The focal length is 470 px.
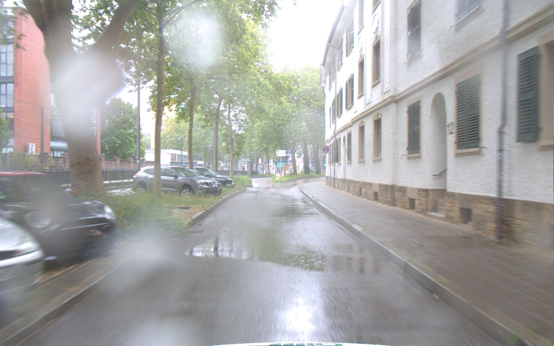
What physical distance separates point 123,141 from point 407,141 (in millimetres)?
64648

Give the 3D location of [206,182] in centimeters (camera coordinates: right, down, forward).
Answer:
(-350, 55, 2172)

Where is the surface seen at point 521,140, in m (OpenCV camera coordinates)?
(4.37, -0.52, 8.49)

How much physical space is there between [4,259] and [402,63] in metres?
14.2

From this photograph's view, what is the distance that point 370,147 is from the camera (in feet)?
67.6

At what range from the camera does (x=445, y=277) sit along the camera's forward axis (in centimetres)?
639

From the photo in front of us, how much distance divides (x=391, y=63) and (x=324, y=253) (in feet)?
33.1

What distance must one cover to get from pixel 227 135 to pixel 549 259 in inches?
1627

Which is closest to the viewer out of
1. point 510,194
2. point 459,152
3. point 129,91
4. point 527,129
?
point 527,129

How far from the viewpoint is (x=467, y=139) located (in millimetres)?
10841

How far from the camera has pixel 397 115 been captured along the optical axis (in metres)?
16.7

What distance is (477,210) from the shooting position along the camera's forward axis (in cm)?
1029

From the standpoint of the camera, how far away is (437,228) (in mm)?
10742

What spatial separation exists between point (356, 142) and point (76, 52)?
1523 centimetres

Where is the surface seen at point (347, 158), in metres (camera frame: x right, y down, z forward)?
(3.90, -0.66, 27.51)

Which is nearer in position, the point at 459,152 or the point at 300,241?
the point at 300,241

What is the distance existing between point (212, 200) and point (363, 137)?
8.13 metres

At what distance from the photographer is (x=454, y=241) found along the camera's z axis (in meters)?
11.6

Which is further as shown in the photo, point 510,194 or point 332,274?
point 510,194

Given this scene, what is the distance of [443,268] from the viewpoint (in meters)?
6.90

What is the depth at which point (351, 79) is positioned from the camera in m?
26.8

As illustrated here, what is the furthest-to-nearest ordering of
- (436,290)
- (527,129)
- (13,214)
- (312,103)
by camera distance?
1. (312,103)
2. (527,129)
3. (436,290)
4. (13,214)

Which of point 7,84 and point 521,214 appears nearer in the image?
point 521,214
